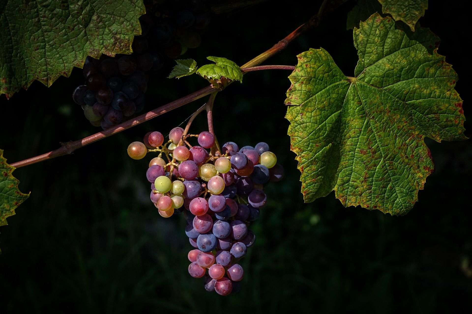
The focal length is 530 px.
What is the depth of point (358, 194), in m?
0.426
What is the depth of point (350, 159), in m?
0.425
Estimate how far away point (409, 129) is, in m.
0.422
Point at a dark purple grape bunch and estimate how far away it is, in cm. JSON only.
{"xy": [210, 198], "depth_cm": 42.3}
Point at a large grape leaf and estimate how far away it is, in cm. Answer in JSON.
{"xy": [373, 117], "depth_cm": 41.8}
